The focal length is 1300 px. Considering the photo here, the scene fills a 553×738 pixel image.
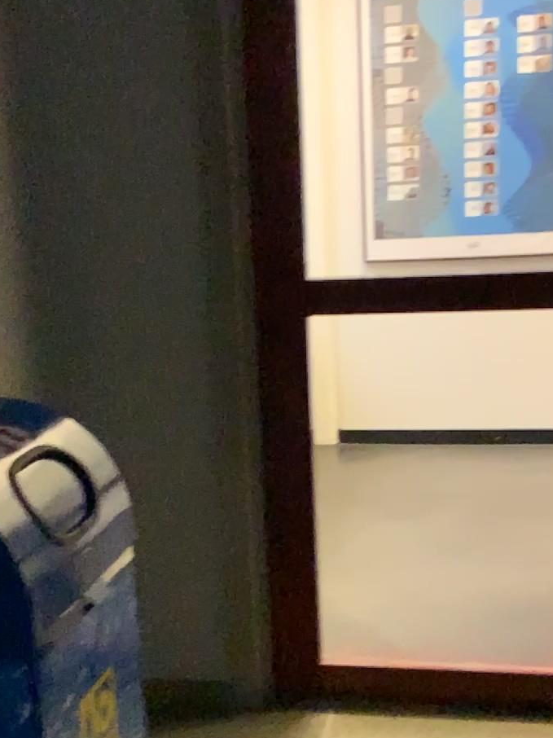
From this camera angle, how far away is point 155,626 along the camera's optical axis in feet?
10.8

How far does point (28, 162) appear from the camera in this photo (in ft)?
10.2

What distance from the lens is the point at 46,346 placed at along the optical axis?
322 centimetres

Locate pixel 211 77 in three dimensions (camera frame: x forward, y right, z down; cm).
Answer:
(301, -15, -67)

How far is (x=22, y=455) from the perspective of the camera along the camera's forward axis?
5.49ft

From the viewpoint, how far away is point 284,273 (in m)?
3.13

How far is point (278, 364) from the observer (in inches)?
124

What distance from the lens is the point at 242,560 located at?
3199mm

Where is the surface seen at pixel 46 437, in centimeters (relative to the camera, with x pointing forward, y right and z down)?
(173, -31, 9)

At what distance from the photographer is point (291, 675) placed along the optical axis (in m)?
3.31

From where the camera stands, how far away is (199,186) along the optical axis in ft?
10.0
